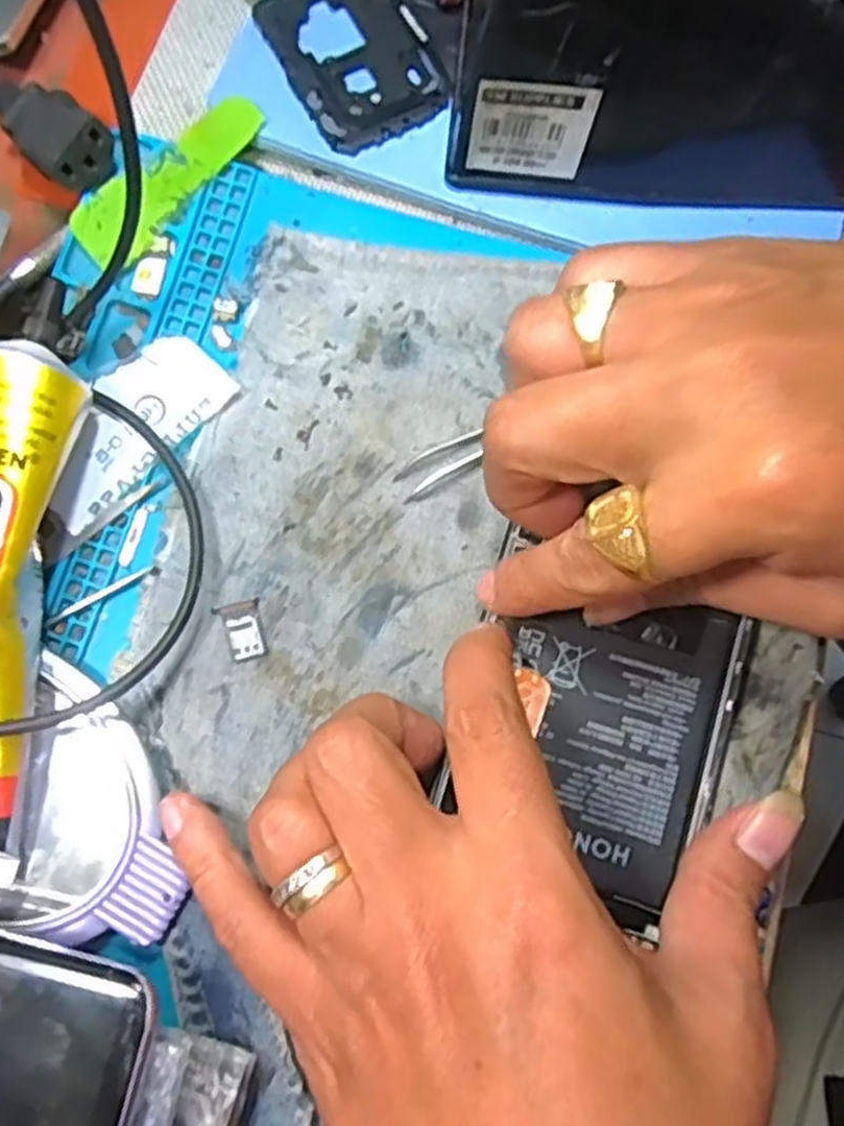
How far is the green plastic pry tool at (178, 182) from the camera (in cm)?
26.7
